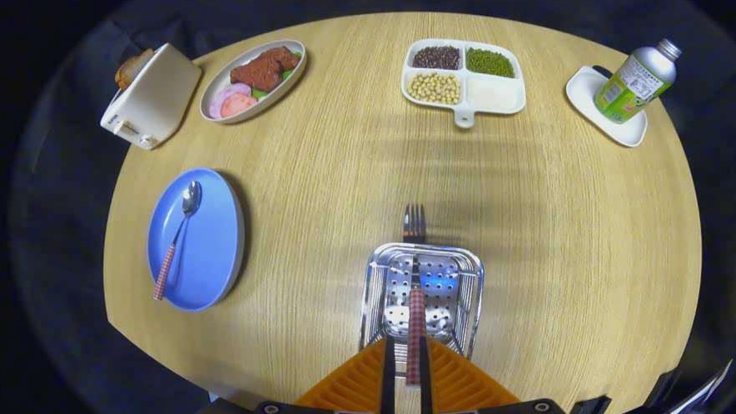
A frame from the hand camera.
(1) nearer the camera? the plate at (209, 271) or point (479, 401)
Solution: Point (479, 401) is nearer the lens.
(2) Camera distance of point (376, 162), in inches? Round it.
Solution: The camera is 11in from point (376, 162).
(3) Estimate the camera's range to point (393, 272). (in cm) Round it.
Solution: Estimated at 24cm.
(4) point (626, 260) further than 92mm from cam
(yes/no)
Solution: Yes
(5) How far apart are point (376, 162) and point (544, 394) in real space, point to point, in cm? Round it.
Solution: About 35cm.
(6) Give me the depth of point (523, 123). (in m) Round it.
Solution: That's 0.27m.
